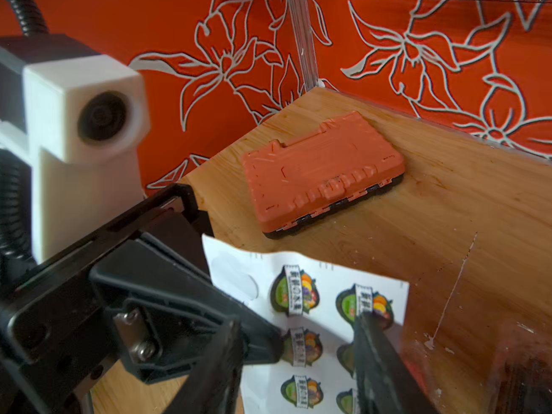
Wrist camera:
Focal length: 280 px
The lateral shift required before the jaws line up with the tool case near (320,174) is three centimetres right.
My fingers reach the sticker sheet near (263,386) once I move two centimetres left, four centimetres down and one centimetre forward.
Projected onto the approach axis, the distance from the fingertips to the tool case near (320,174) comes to thirty-eight centimetres.
